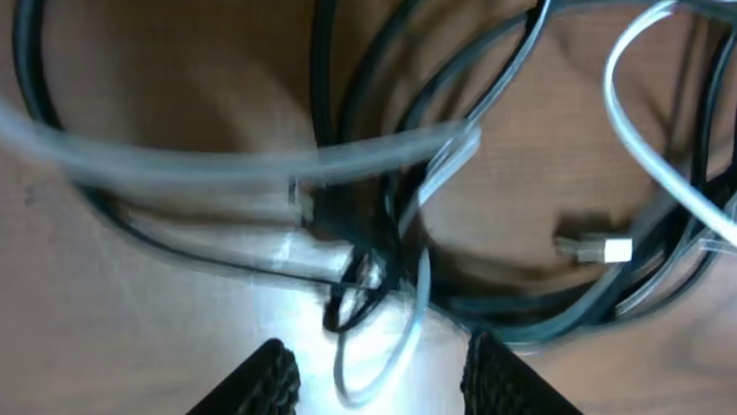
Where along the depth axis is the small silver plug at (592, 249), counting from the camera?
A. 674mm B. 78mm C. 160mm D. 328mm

C

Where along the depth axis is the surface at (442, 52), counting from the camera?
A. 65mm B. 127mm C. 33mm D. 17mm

B

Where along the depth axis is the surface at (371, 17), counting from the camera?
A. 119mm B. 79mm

A

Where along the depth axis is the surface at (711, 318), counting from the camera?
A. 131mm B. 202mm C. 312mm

B

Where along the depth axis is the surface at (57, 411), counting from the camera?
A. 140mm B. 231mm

A

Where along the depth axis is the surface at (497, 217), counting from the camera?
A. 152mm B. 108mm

A

